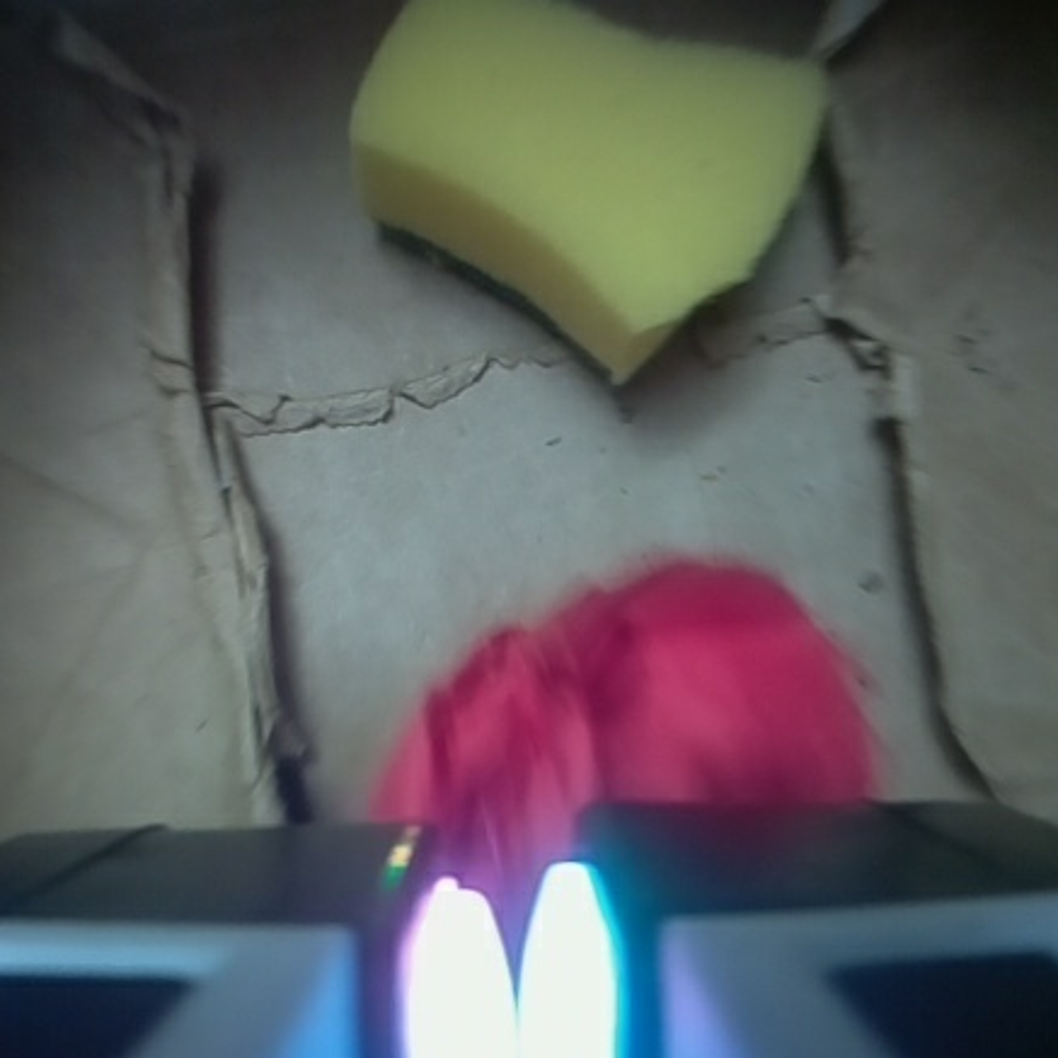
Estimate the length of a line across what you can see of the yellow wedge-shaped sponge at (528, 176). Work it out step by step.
Actual span ≈ 5.3 cm
Opposite edges: (353, 134), (774, 236)
Apparent span = sqrt((774 - 353)^2 + (236 - 134)^2) = 433 px
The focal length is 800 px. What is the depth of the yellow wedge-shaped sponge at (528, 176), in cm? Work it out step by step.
Distance from the camera = focal length * actual span / apparent span = 800 * 5.3 / 433 = 9.8 cm
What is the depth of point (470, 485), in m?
0.12
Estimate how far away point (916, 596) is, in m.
0.12
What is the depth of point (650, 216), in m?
0.10
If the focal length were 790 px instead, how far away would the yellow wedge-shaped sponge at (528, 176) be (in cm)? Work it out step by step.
Distance from the camera = focal length * actual span / apparent span = 790 * 5.3 / 433 = 9.7 cm
